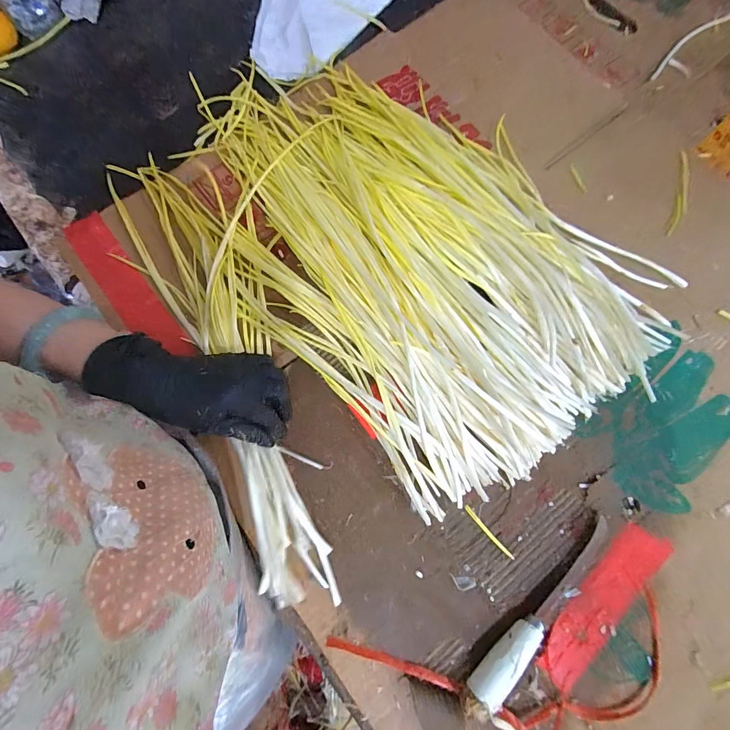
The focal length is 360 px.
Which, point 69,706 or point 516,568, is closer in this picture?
point 69,706

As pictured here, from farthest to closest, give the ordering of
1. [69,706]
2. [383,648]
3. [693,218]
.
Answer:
[693,218], [383,648], [69,706]

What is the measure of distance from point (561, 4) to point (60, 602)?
755 millimetres

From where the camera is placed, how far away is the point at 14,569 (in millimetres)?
137

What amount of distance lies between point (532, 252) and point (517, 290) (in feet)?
0.140

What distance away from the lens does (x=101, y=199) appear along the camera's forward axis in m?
0.437

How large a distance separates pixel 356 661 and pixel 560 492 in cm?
24.9

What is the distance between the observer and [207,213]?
425mm

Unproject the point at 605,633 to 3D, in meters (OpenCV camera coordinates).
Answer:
(0.221, 0.246, 0.327)

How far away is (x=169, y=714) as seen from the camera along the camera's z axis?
0.183 metres

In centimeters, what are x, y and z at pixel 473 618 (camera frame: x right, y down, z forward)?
(10.0, 23.4, 33.0)

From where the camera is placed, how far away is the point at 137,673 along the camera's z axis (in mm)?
162

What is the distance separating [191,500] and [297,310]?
22.2cm

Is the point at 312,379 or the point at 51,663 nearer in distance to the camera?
the point at 51,663

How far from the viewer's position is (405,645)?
325mm

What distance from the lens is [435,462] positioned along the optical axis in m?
0.357

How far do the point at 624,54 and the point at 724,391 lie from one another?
45.4 centimetres

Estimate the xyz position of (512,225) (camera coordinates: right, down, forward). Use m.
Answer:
(0.161, -0.152, 0.390)

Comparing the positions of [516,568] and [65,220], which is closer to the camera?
[516,568]

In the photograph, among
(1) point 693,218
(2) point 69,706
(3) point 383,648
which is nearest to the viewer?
(2) point 69,706

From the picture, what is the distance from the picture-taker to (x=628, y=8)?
48.7 centimetres

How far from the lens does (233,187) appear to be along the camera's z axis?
0.438m

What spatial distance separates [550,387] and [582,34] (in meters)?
0.484
